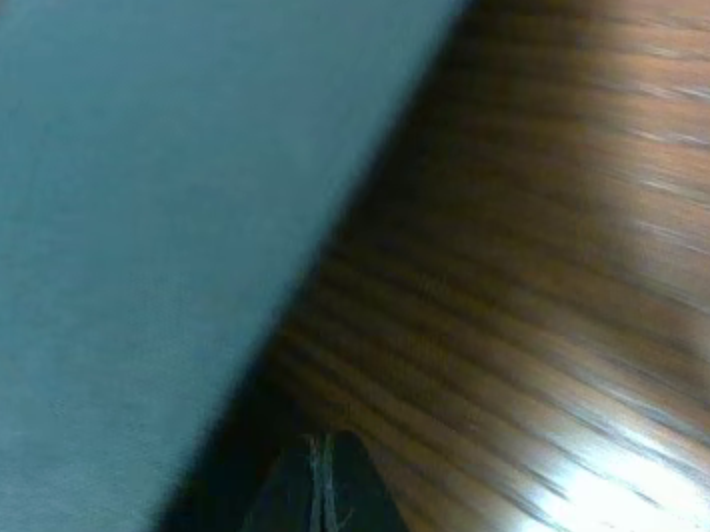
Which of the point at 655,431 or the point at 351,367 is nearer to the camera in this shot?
the point at 655,431

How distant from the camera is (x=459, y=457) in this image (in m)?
0.130

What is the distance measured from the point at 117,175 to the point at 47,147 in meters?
0.034

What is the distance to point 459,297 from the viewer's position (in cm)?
13.0

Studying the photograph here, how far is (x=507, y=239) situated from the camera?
12.4 centimetres

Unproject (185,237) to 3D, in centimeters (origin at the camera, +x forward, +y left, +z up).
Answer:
(10.4, 2.8, 0.5)

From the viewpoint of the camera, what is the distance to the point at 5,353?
11.4 centimetres

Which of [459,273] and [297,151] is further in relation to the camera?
[459,273]

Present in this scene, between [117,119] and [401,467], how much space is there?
3.71 inches

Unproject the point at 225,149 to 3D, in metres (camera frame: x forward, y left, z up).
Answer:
(0.108, 0.022, 0.020)

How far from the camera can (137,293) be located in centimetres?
10.4

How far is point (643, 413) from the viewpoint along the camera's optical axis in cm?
10.8

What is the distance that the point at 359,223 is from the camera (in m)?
0.147

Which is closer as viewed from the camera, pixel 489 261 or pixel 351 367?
pixel 489 261

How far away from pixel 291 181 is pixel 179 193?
2.4 centimetres

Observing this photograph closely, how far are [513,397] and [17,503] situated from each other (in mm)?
86

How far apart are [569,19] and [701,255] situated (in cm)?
4.7

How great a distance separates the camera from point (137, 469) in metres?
0.088

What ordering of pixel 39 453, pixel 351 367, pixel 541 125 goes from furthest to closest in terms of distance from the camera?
pixel 351 367, pixel 541 125, pixel 39 453

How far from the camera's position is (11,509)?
3.79 inches

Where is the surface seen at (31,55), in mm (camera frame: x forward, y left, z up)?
(173, 90, 59)

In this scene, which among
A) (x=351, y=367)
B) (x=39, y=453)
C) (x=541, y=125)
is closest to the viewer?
(x=39, y=453)

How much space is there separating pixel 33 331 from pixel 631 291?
0.339 ft
